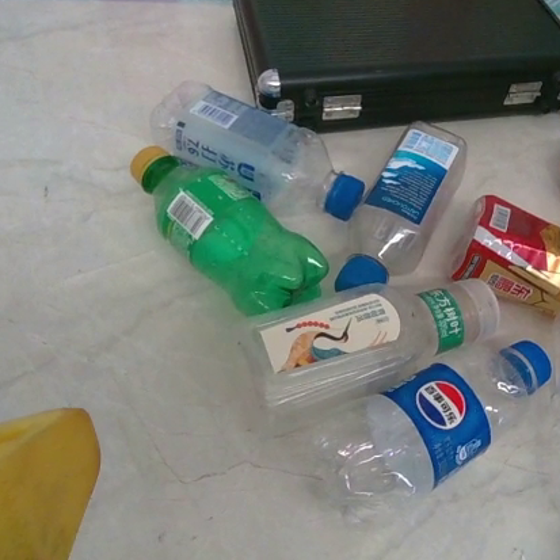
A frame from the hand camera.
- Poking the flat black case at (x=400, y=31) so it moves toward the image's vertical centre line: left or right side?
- Right.
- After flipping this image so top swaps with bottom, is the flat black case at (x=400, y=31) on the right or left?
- Right.
